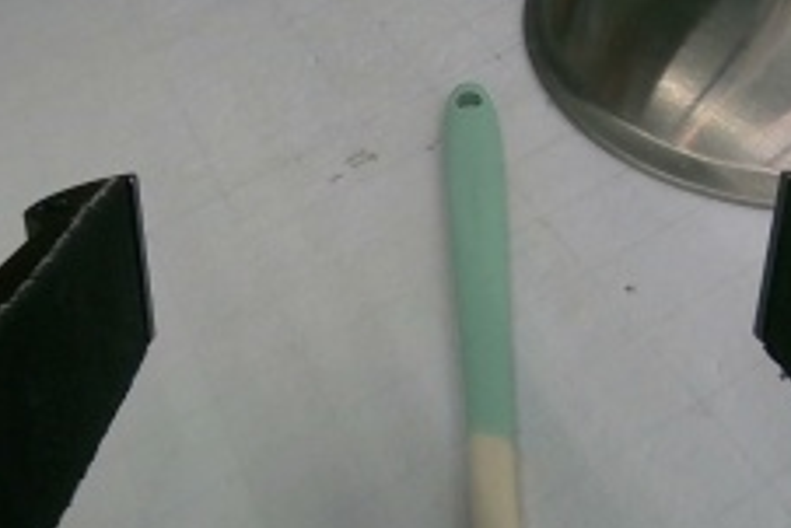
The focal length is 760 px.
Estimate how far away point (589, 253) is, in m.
0.192
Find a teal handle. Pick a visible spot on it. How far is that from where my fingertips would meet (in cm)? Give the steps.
Where the fingertips would meet: pixel (434, 229), depth: about 11.2 cm
Teal handle: pixel (474, 141), depth: about 21.3 cm
Forward = object depth - fingertip depth = 21.3 - 11.2 = 10.1 cm
Right of the fingertips: about 1.9 cm
Down from the fingertips: about -1.8 cm
Total distance = sqrt(forward^2 + right^2 + down^2) = sqrt(10.1^2 + 1.9^2 + (-1.8)^2) = 10.4 cm
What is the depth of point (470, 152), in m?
0.211
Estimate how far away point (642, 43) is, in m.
0.222
